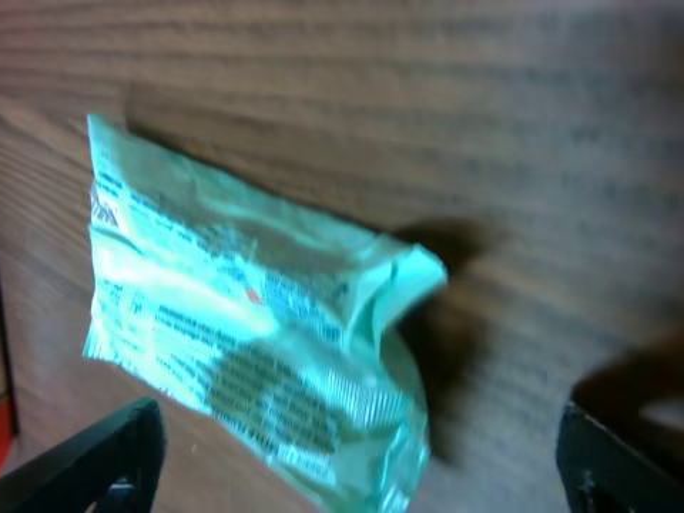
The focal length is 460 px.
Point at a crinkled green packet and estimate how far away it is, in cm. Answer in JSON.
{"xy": [252, 297], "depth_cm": 9.9}
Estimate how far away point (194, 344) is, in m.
0.113
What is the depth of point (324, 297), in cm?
8.7
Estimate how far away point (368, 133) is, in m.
0.107
